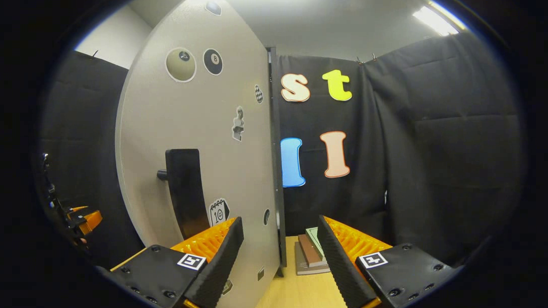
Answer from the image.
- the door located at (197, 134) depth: 17.0 centimeters
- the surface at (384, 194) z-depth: 73.0 centimeters
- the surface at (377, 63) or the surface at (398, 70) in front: the surface at (398, 70)
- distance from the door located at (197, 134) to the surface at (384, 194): 95.0 centimeters
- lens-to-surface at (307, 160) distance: 81.5 centimeters
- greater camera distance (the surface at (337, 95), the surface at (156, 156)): the surface at (337, 95)
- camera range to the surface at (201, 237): 10.0 centimeters
